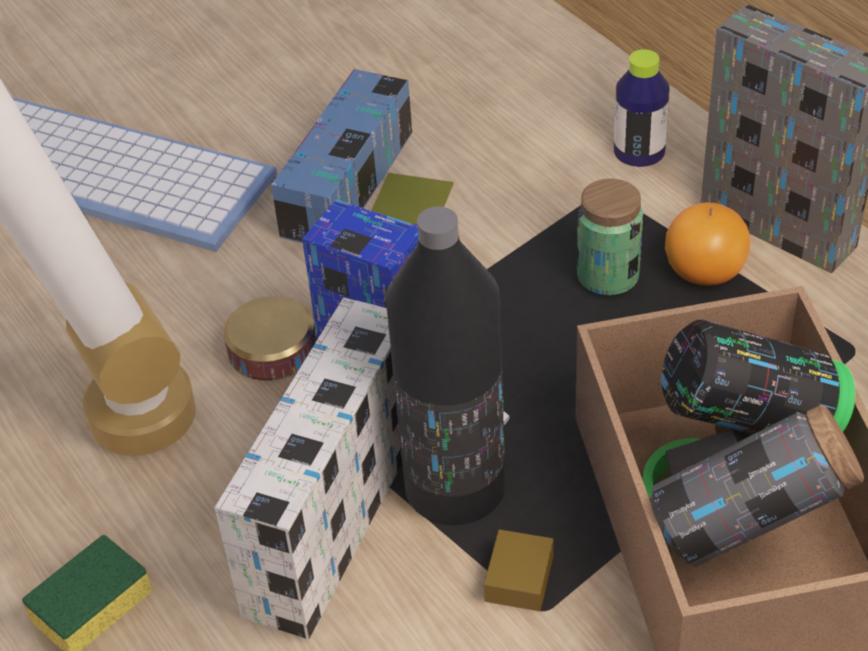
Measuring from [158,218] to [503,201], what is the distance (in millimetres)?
355

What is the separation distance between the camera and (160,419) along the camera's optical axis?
1415mm

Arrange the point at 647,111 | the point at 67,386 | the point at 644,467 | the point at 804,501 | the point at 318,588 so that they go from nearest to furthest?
the point at 804,501
the point at 318,588
the point at 644,467
the point at 67,386
the point at 647,111

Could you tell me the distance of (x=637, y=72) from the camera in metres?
1.604

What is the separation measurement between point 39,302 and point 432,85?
1.671 ft

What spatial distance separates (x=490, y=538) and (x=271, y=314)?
1.040ft

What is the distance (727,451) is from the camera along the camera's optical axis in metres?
1.197

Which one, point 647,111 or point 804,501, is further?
point 647,111

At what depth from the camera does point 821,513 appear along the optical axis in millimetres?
1344

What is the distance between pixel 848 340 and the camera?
1486 mm

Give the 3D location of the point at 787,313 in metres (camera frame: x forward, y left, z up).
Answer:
(1.380, -0.307, 0.011)

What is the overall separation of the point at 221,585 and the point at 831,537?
510 mm

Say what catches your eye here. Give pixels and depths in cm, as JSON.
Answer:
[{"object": "tile", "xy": [410, 196], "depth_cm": 165.7}, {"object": "bottle", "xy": [641, 112], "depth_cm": 162.3}]

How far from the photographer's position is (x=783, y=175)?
1514mm

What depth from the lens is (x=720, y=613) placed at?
1.149 m

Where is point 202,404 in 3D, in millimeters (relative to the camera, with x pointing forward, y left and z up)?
(1471, 215, -73)

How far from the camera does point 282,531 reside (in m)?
1.184

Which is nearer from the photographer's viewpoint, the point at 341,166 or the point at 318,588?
the point at 318,588
